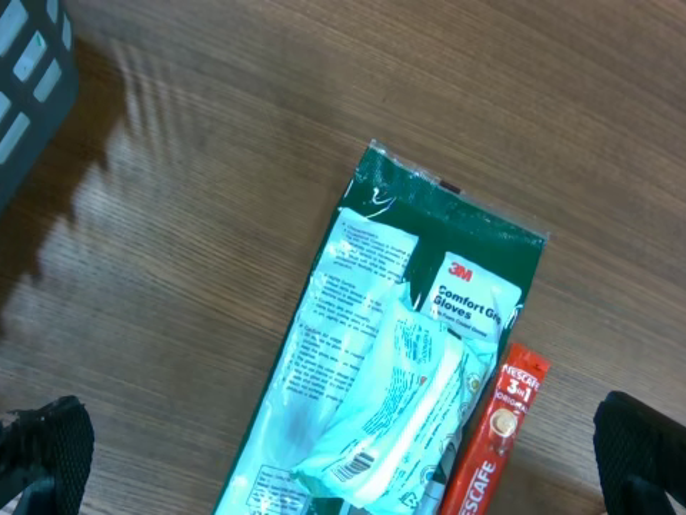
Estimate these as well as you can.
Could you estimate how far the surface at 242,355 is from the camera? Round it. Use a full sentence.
From the viewpoint of this photo, the surface at 242,355 is 0.28 meters away.
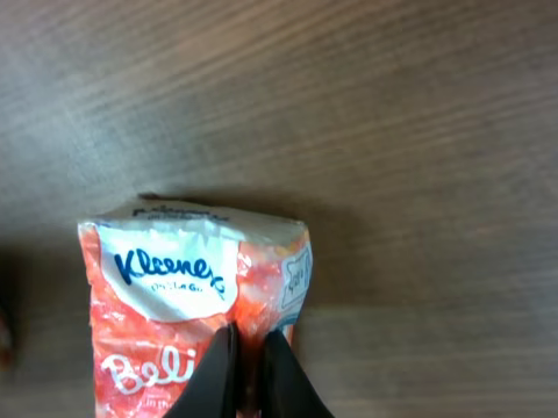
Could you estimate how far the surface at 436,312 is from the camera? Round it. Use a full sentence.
From the viewpoint of this photo, the surface at 436,312 is 0.10 meters away.
